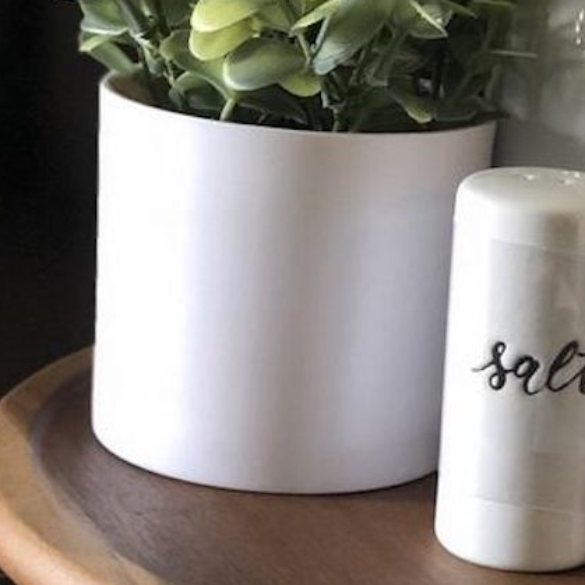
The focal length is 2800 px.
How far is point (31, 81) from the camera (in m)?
0.83
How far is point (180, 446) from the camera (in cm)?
73.4
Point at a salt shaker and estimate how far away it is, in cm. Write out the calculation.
Location: (528, 367)
Edge pixels: (514, 568), (545, 169)
Size in pixels = sqrt((545 - 514)^2 + (568 - 169)^2) = 400 px
Real size: about 9.9 cm
Depth = focal length * real size / size in pixels = 2800 * 9.9 / 400 = 69.3 cm
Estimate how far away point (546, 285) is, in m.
0.68
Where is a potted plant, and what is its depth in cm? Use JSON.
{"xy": [264, 6], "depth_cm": 69.6}
